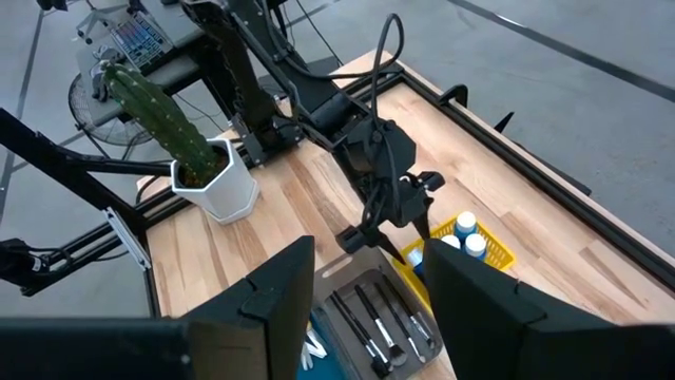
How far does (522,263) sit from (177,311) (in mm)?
624

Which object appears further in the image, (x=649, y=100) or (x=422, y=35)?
(x=422, y=35)

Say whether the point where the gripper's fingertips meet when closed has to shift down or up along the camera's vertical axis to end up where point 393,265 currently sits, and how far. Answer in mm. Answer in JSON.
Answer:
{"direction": "down", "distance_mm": 100}

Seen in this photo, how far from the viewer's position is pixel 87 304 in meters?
1.786

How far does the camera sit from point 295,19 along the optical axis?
3.087m

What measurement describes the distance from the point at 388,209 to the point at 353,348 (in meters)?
0.243

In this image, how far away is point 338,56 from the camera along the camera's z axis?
2.595m

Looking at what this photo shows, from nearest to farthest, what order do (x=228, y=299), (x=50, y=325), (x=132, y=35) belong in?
1. (x=50, y=325)
2. (x=228, y=299)
3. (x=132, y=35)

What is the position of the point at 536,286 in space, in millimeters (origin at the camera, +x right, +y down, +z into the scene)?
(308, 146, 528)

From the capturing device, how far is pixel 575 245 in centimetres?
54.7

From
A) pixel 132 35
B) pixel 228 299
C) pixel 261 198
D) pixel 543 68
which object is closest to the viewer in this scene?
pixel 228 299

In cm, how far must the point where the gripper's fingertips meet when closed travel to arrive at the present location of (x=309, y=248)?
2.2

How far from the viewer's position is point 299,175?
78.2 cm

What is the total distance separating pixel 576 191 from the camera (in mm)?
586

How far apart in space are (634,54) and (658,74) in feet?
0.639

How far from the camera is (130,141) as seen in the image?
2274 millimetres

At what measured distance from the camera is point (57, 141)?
9.149 ft

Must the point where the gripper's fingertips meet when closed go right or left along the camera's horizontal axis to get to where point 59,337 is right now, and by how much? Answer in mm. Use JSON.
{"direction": "left", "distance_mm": 40}

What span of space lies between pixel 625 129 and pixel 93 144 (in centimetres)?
338.9

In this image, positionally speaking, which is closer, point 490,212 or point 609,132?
point 490,212

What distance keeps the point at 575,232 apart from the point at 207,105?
238.4 centimetres

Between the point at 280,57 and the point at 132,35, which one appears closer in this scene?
the point at 280,57

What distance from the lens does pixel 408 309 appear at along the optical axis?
547mm

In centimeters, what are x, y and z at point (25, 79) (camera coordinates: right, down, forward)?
(-329.8, -119.0, 359.9)

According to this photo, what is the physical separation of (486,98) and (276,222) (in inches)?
67.53

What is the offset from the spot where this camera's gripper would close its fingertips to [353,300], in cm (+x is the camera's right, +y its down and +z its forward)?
(1.7, 16.5, 47.2)

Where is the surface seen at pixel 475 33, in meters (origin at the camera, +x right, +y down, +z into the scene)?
(0.960, -1.107, 2.373)
